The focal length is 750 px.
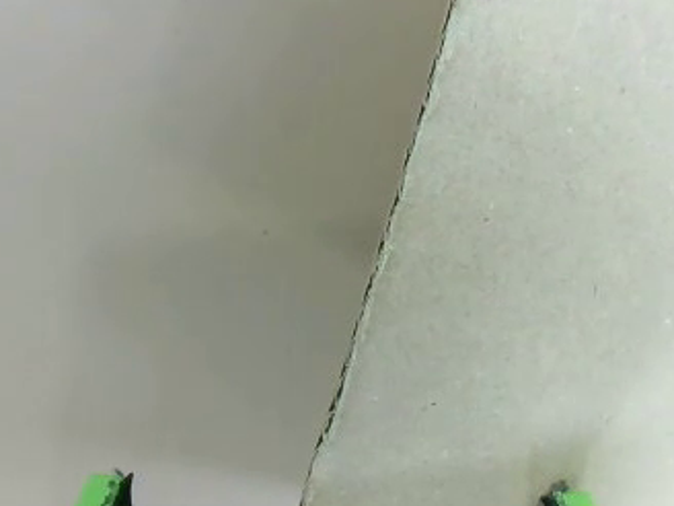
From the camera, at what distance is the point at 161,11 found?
0.764 feet

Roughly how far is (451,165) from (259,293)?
0.505 feet

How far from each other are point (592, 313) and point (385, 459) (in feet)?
0.15

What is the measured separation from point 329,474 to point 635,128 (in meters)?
0.08

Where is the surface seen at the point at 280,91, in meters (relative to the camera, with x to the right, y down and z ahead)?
(-0.018, -0.054, 0.244)

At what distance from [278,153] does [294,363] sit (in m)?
0.08

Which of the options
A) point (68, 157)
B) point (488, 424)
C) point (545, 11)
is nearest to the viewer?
point (545, 11)

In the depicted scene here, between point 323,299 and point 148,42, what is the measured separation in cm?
10.8

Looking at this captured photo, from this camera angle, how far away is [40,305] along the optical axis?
0.846 feet

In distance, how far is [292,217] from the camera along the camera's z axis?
256 millimetres

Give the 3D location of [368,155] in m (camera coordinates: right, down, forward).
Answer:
(0.011, -0.033, 0.251)

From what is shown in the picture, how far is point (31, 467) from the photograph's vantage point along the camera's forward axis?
0.906 ft

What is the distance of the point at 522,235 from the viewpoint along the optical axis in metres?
0.12

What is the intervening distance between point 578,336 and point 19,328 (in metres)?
0.21

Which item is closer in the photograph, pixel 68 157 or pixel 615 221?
pixel 615 221

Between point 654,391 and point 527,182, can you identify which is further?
point 654,391

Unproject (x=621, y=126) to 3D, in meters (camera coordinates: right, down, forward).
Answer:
(0.050, -0.022, 0.123)

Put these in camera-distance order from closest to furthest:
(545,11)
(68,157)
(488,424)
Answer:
(545,11), (488,424), (68,157)

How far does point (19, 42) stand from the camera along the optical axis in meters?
0.23

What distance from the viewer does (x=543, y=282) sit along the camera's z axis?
12.8cm

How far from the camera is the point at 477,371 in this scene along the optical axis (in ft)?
0.43

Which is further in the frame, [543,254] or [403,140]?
[403,140]

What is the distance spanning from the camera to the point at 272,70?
241 millimetres
